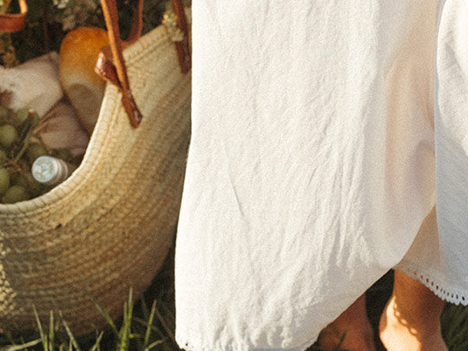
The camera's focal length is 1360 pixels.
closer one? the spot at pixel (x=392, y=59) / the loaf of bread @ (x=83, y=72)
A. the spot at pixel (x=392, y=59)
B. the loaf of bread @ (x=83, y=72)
A
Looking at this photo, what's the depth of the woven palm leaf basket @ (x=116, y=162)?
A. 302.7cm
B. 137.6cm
B
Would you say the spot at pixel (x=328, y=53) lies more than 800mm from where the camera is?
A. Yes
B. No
A
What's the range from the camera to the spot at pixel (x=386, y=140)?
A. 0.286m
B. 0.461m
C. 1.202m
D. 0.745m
C
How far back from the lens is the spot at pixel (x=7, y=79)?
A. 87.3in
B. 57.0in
B
